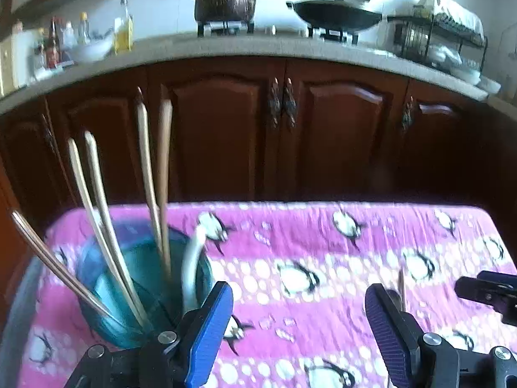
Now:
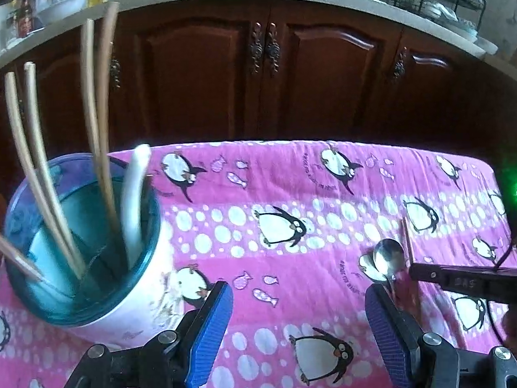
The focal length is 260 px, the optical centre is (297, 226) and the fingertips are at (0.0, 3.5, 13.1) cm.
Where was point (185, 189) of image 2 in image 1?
[219, 245]
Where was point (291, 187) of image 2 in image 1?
[307, 245]
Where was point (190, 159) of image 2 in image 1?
[222, 219]
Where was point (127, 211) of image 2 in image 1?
[186, 272]
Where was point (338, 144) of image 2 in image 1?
[347, 206]
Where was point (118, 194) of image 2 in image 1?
[173, 254]
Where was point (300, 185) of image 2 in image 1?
[315, 243]
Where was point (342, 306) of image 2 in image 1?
[347, 343]
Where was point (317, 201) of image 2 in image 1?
[329, 257]
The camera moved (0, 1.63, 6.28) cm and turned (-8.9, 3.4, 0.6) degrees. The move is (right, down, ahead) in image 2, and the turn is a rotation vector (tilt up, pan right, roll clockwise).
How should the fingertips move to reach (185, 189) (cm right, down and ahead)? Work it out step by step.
In image 1: (219, 245)
Lens distortion: too large to triangulate
Depth: about 27.7 cm
Right of the camera: about -12.9 cm
Down from the camera: about -4.2 cm
From the fingertips = (right, down, depth) - fingertips = (-12.9, -4.2, 27.7) - (0.0, 3.5, 13.1) = (-12.9, -7.7, 14.6) cm
Between the fingers? no
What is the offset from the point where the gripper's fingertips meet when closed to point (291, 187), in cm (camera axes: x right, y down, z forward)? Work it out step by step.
In image 1: (307, 245)
Lens distortion: too large to triangulate
Depth: about 30.4 cm
Right of the camera = (x - centre x) * depth / focal length = (291 - 297) * 30.4 / 260 = -0.7 cm
Down from the camera = (y - centre y) * depth / focal length = (187 - 226) * 30.4 / 260 = -4.6 cm
From the fingertips = (right, down, depth) - fingertips = (-0.7, -4.6, 30.4) - (0.0, 3.5, 13.1) = (-0.7, -8.1, 17.3) cm
Between the fingers? no
